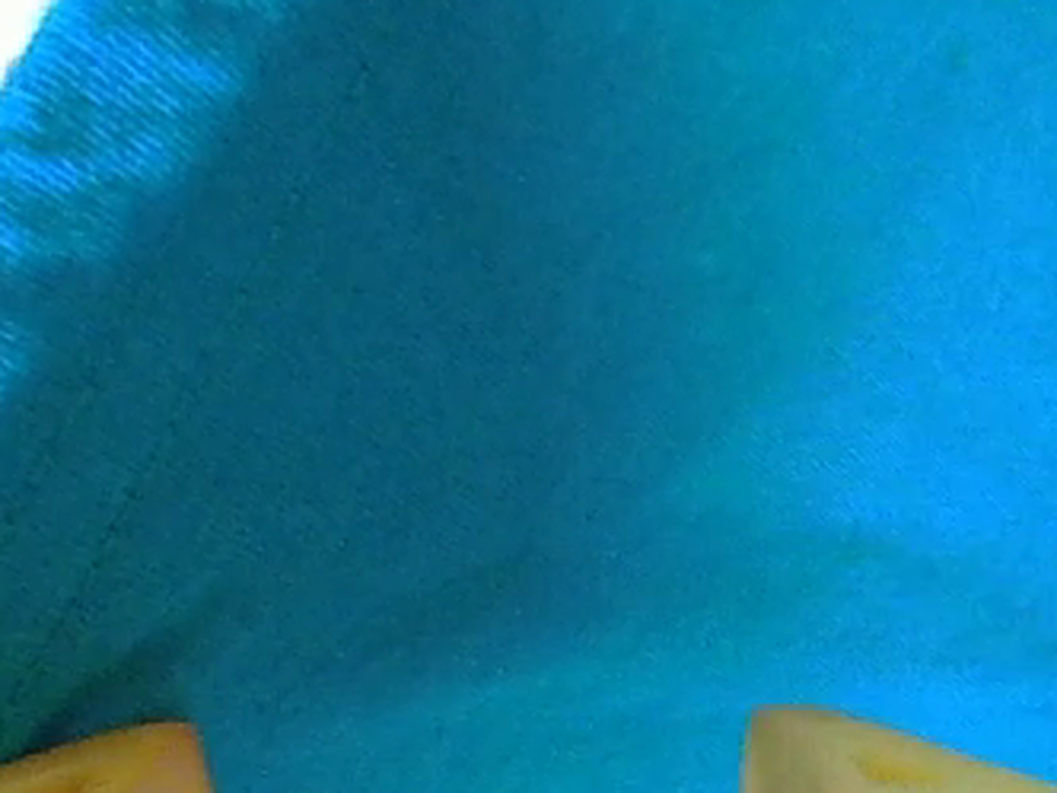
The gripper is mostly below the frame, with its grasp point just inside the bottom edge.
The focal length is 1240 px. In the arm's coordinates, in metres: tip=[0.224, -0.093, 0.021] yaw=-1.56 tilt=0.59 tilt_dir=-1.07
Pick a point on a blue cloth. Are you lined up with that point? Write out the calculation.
Blue cloth: at (711, 164)
Where the gripper would land: (404, 721)
Error right in the picture ≈ 0.027 m
Error up in the picture ≈ 0.045 m
Picture right, in the arm's axes = (cos(yaw), sin(yaw)) = (cos(-1.56), sin(-1.56)) = (0.011, -1.000)
Picture up, in the arm's axes = (-sin(yaw), cos(yaw)) = (1.000, 0.011)
Move = error right · picture right + error up · picture up = 0.027 · (0.011, -1.000) + 0.045 · (1.000, 0.011) = (0.045, -0.027) m
Target = tip + move = (0.224, -0.093) + (0.045, -0.027) = (0.269, -0.120) m
Length of the move = √(0.045² + (-0.027)²) = 0.052 m
Lined up (within 0.02 m)? 0.052 ≥ 0.02, so no
